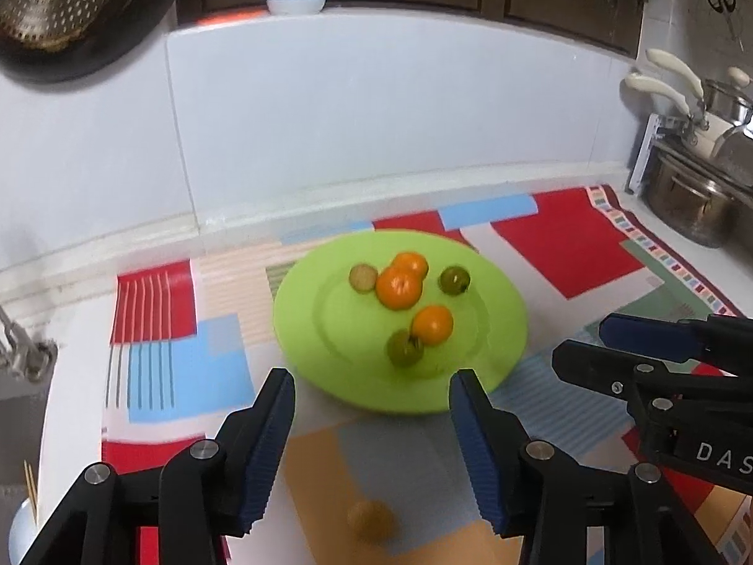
Q: Determine the physical width of the green plate. Answer in m. Answer in JSON.
A: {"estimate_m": 0.21}
Q: Could you estimate how far the green plate is from the camera (m)? Answer in JSON.
A: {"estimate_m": 0.31}
Q: Let me know the depth of the brownish-green fruit at pixel [405, 351]. Answer in m. Answer in JSON.
A: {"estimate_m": 0.27}
Q: The steel pot at pixel [687, 200] — depth (m)? Answer in JSON.
A: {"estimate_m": 0.45}
